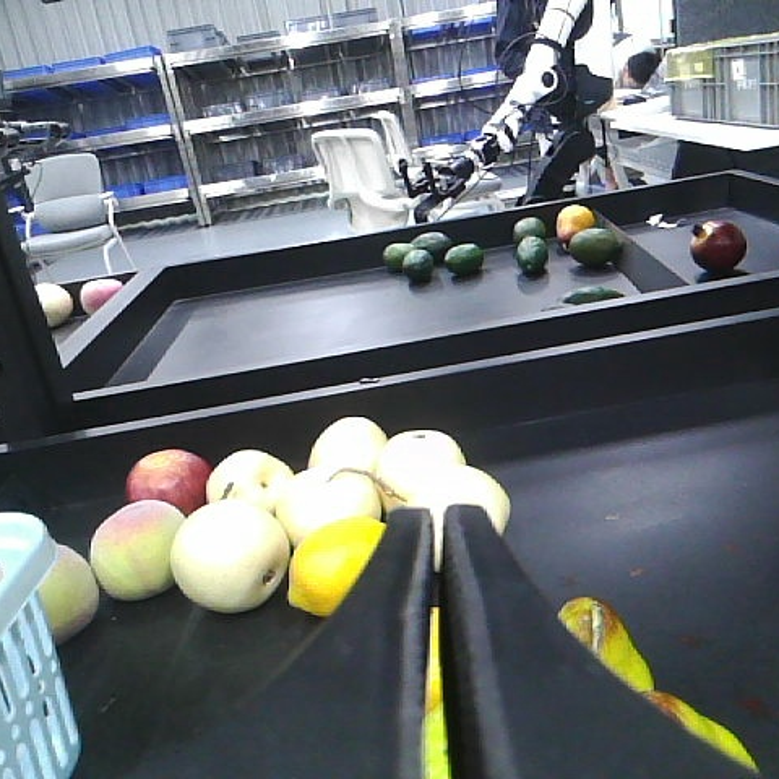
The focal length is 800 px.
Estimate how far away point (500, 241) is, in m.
1.612
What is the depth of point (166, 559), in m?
0.649
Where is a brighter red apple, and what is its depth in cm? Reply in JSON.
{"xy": [169, 474], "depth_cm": 72.6}
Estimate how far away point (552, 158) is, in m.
2.528
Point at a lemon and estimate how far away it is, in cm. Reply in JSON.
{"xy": [328, 560], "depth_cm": 57.4}
